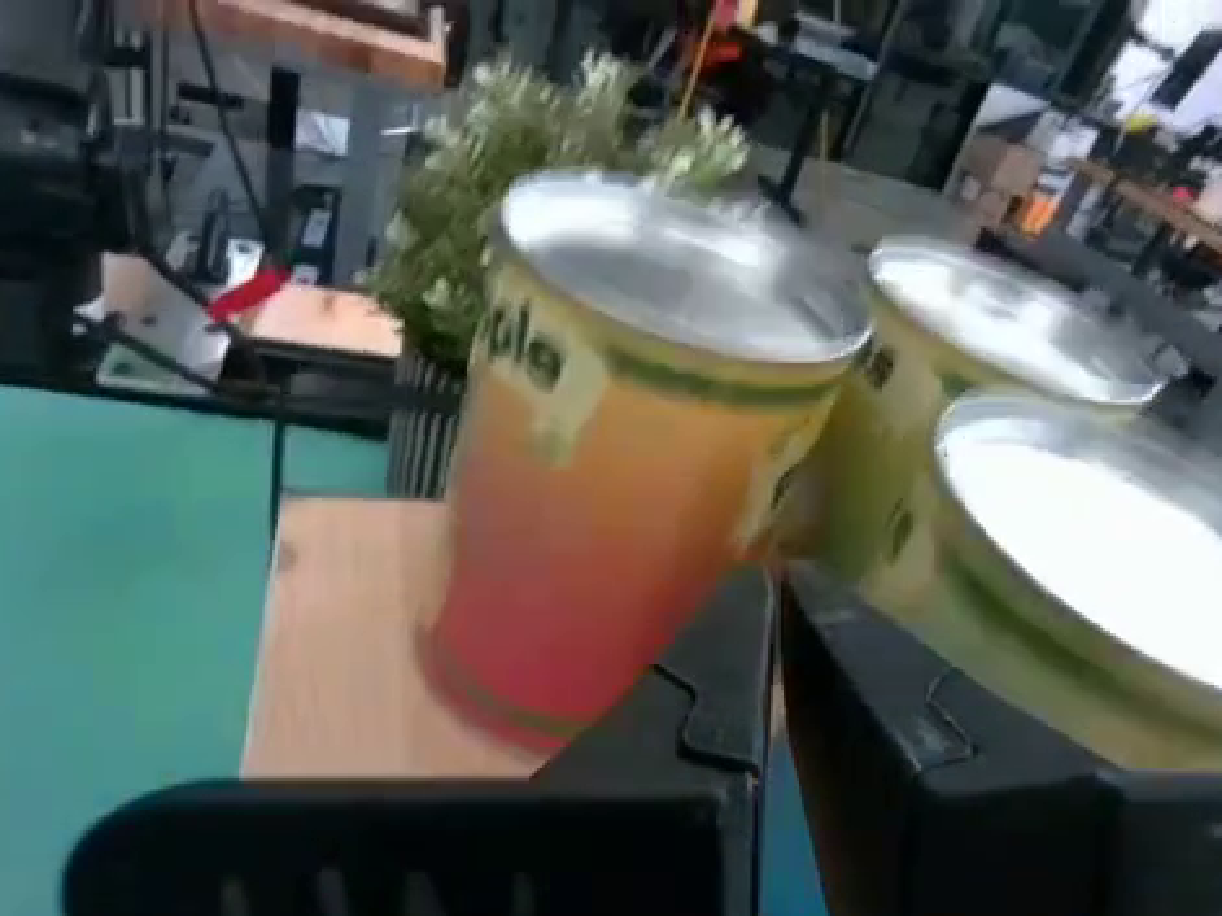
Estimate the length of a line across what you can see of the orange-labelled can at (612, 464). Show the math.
Real size ≈ 5.8 cm
Edges: (458, 439), (773, 490)
Size in pixels = √((773 - 458)² + (490 - 439)²) = 319 px
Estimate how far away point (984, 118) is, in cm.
415.4
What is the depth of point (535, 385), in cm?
13.2
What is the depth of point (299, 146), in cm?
232.7
